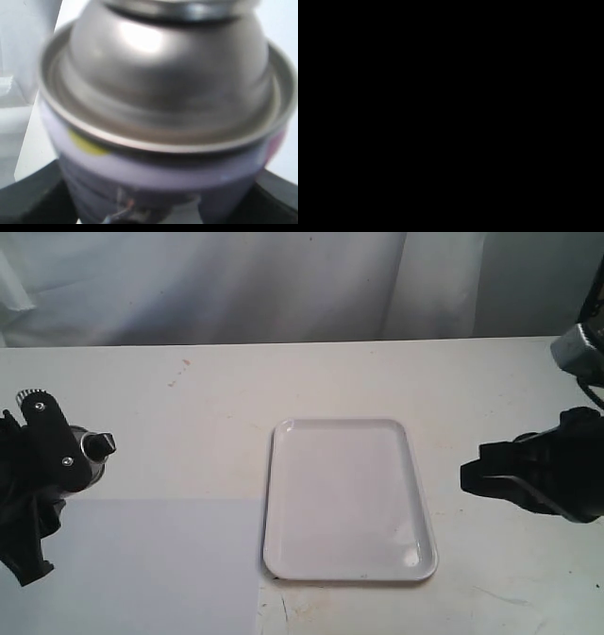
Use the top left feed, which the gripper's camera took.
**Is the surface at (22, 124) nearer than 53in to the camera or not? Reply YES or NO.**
YES

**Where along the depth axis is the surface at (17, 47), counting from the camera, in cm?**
58.4

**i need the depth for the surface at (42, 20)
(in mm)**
567

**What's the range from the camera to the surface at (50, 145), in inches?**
20.3

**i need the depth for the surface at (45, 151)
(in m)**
0.534

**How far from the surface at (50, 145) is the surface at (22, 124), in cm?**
21.3

